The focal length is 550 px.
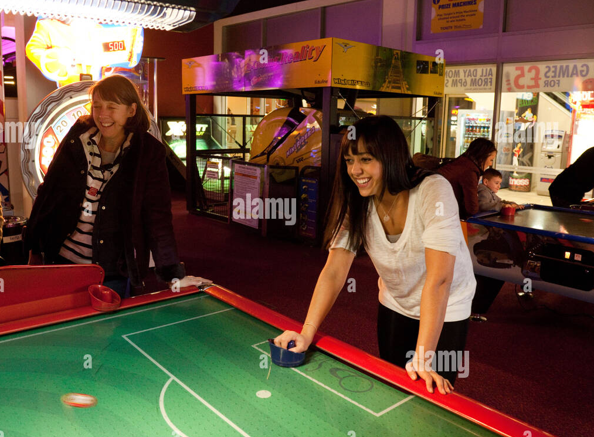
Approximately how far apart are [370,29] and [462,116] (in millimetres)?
2343

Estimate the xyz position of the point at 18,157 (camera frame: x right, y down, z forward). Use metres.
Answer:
(-2.20, -0.48, 4.25)

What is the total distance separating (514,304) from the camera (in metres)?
5.09

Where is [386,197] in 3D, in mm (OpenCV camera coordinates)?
(311, -71, 1946)

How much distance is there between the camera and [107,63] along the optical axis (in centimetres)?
454

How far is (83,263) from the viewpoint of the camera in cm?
239

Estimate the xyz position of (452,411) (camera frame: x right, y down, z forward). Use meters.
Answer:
(0.41, 0.50, 1.45)

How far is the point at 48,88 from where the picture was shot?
169 inches

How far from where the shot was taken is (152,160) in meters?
2.57

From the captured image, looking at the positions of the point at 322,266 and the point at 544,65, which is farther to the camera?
the point at 544,65

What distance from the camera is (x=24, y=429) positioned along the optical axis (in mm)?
1269

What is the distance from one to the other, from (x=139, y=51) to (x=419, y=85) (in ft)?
13.2

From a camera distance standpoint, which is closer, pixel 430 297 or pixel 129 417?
pixel 129 417

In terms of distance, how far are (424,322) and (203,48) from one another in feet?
38.4

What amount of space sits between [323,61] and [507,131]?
4.11 metres

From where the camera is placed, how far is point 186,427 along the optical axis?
4.32ft

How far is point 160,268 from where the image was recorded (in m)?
2.50

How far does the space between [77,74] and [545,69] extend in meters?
6.42

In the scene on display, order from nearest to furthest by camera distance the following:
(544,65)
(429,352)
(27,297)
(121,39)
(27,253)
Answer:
(429,352) < (27,297) < (27,253) < (121,39) < (544,65)

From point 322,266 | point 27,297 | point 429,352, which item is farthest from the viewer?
point 322,266

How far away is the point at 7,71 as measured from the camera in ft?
23.2

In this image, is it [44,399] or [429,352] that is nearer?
[44,399]

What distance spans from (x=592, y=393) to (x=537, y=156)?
243 inches
